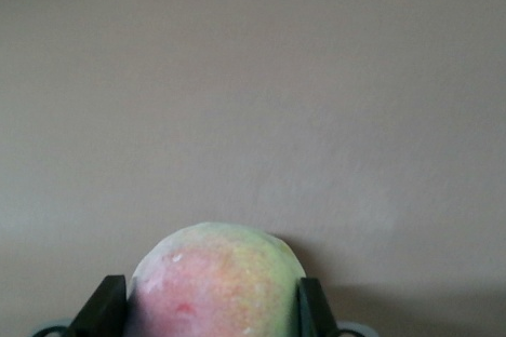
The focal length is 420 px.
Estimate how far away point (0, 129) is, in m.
0.286
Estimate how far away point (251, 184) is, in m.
0.213
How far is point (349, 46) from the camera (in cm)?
21.1
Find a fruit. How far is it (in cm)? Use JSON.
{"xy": [212, 323], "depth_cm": 13.0}
